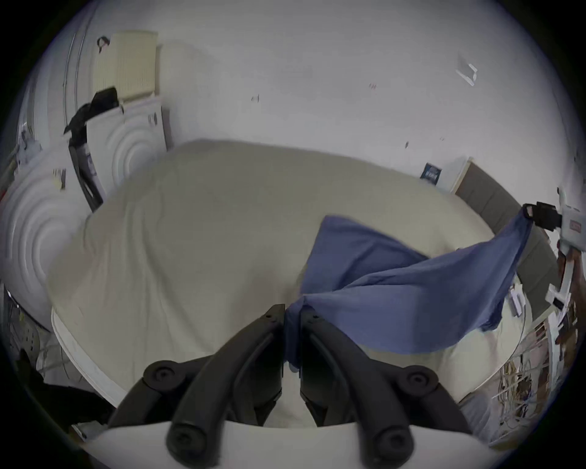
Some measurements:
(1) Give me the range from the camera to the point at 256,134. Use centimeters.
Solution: The point at 256,134 sits about 91.0 cm away.
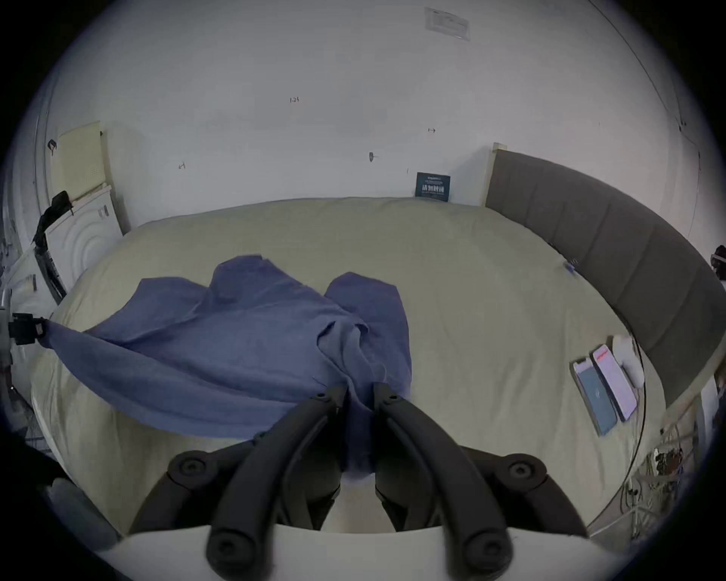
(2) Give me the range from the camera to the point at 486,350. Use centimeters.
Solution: The point at 486,350 sits about 26.7 cm away.
